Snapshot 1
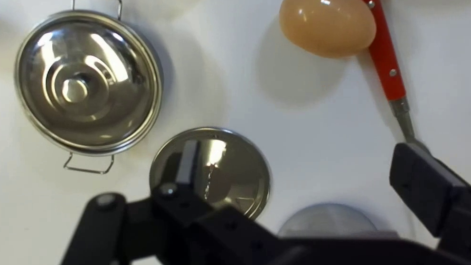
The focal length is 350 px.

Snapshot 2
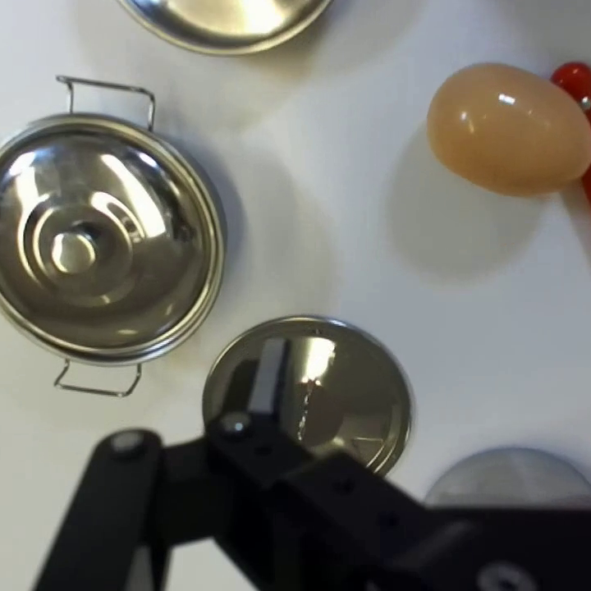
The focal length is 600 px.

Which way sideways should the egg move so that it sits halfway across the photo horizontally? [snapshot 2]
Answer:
Left
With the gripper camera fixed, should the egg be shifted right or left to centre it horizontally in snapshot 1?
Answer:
Left
